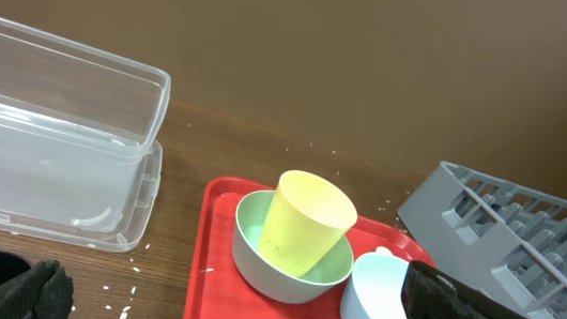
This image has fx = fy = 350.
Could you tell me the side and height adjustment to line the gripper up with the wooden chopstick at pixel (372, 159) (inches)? wooden chopstick not found
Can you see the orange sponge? no
